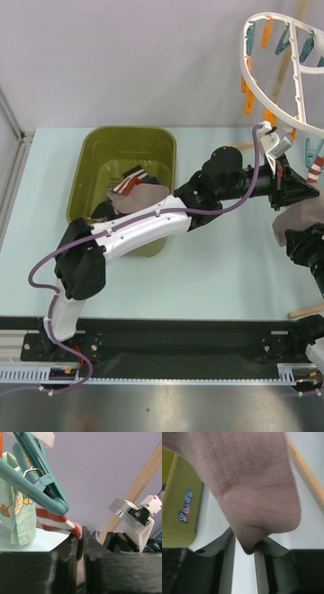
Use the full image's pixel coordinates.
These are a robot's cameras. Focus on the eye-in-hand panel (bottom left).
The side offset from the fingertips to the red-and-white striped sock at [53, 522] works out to 2.4 centimetres to the left.
